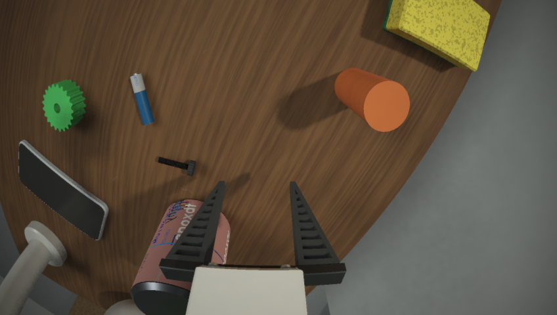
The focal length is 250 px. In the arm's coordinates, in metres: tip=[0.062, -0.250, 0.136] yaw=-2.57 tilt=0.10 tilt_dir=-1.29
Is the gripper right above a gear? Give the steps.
Gear: at (67, 103)
Spot straight below the gripper: (258, 157)
Error right in the image ~ -0.178 m
Error up in the image ~ 0.066 m
Image right, in the arm's axes = (cos(yaw), sin(yaw)) = (cos(-2.57), sin(-2.57)) = (-0.841, -0.541)
Image up, in the arm's axes = (-sin(yaw), cos(yaw)) = (0.541, -0.841)
Move = error right * image right + error up * image up = -0.178 * (-0.841, -0.541) + 0.066 * (0.541, -0.841) = (0.185, 0.041) m
Target = tip + move = (0.062, -0.250) + (0.185, 0.041) = (0.247, -0.209) m
Distance to move = sqrt(0.185**2 + 0.041**2) = 0.189 m
Lined up (within 0.02 m)? 0.189 >= 0.02, so no
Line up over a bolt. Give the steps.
Bolt: at (179, 165)
Spot straight below the gripper: (258, 157)
Error right in the image ~ -0.071 m
Error up in the image ~ -0.003 m
Image right, in the arm's axes = (cos(yaw), sin(yaw)) = (cos(-2.57), sin(-2.57)) = (-0.841, -0.541)
Image up, in the arm's axes = (-sin(yaw), cos(yaw)) = (0.541, -0.841)
Move = error right * image right + error up * image up = -0.071 * (-0.841, -0.541) + (-0.003) * (0.541, -0.841) = (0.058, 0.041) m
Target = tip + move = (0.062, -0.250) + (0.058, 0.041) = (0.120, -0.209) m
Distance to move = sqrt(0.058**2 + 0.041**2) = 0.071 m
Lined up to begin with (within 0.02 m)? 0.071 >= 0.02, so no
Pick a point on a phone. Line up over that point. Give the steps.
Phone: at (61, 192)
Spot straight below the gripper: (258, 157)
Error right in the image ~ -0.250 m
Error up in the image ~ -0.043 m
Image right, in the arm's axes = (cos(yaw), sin(yaw)) = (cos(-2.57), sin(-2.57)) = (-0.841, -0.541)
Image up, in the arm's axes = (-sin(yaw), cos(yaw)) = (0.541, -0.841)
Move = error right * image right + error up * image up = -0.250 * (-0.841, -0.541) + (-0.043) * (0.541, -0.841) = (0.187, 0.171) m
Target = tip + move = (0.062, -0.250) + (0.187, 0.171) = (0.249, -0.079) m
Distance to move = sqrt(0.187**2 + 0.171**2) = 0.253 m
Lined up to begin with (within 0.02 m)? 0.253 >= 0.02, so no
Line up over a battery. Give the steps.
Battery: at (142, 98)
Spot straight below the gripper: (258, 157)
Error right in the image ~ -0.098 m
Error up in the image ~ 0.059 m
Image right, in the arm's axes = (cos(yaw), sin(yaw)) = (cos(-2.57), sin(-2.57)) = (-0.841, -0.541)
Image up, in the arm's axes = (-sin(yaw), cos(yaw)) = (0.541, -0.841)
Move = error right * image right + error up * image up = -0.098 * (-0.841, -0.541) + 0.059 * (0.541, -0.841) = (0.114, 0.003) m
Target = tip + move = (0.062, -0.250) + (0.114, 0.003) = (0.176, -0.247) m
Distance to move = sqrt(0.114**2 + 0.003**2) = 0.114 m
Lined up to begin with (within 0.02 m)? 0.114 >= 0.02, so no
